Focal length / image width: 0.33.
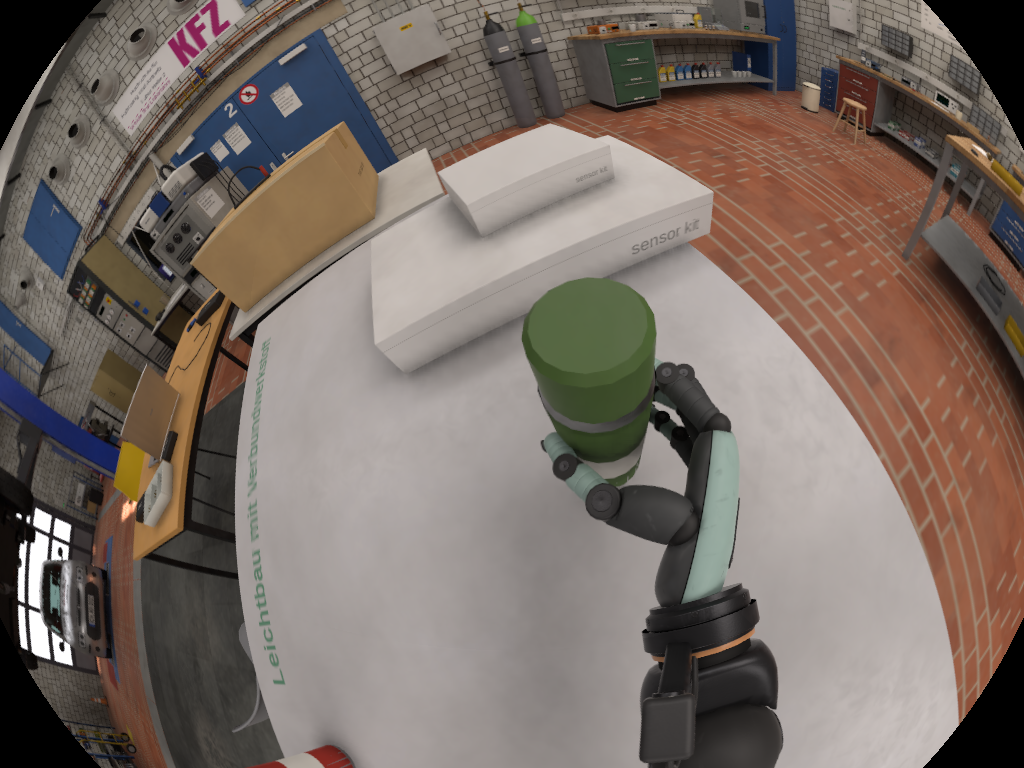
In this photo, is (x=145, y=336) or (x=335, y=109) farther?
(x=145, y=336)

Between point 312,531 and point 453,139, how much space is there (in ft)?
12.896

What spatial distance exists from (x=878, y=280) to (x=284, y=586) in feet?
8.471

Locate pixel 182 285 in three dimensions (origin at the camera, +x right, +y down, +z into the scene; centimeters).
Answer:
(-409.5, -122.4, 266.1)

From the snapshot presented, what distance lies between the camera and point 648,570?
28.6 cm

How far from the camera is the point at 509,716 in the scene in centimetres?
23.9

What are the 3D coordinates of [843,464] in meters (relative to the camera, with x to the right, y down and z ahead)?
(0.384, 0.093, 0.251)

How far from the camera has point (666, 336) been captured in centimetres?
40.7

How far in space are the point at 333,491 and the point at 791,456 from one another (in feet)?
2.008

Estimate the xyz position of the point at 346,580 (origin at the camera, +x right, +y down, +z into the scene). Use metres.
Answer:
(-0.226, 0.268, 0.371)

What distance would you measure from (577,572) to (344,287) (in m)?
0.757

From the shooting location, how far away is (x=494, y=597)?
1.041 feet

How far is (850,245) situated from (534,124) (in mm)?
3165

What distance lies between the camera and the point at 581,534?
0.326 m

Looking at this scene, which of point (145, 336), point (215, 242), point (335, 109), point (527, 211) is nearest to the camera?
point (527, 211)

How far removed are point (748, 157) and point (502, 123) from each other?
258.3 cm

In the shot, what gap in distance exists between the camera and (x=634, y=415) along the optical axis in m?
0.160

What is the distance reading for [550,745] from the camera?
0.686 ft

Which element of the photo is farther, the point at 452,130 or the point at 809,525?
the point at 452,130

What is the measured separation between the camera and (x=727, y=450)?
149 millimetres

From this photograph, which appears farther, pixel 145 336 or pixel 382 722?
pixel 145 336

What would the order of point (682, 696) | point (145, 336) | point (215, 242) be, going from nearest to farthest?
1. point (682, 696)
2. point (215, 242)
3. point (145, 336)

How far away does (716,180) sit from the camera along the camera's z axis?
1.674 metres
